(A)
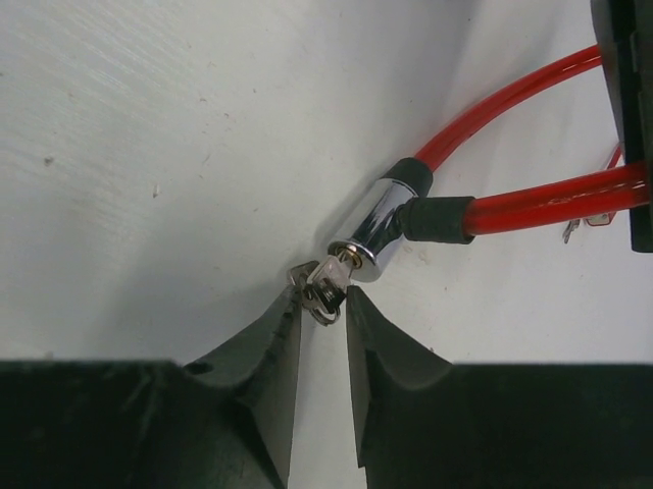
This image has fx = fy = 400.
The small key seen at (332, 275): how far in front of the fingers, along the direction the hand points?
0.2 in

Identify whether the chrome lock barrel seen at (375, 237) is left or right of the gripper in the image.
right

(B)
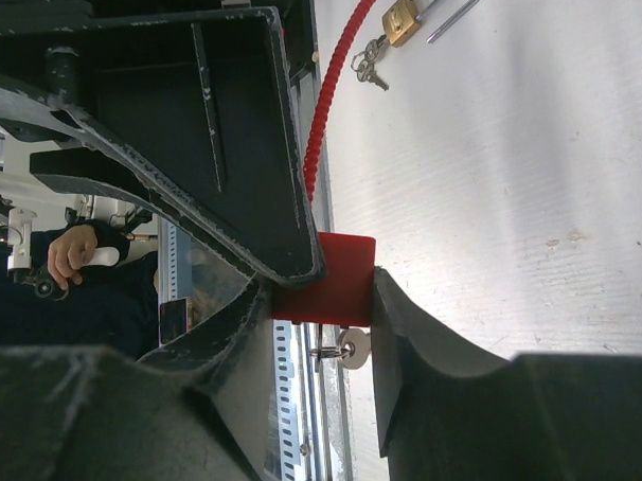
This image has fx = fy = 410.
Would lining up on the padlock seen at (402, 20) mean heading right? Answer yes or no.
yes

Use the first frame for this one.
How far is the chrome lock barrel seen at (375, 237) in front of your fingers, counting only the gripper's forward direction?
0.8 in

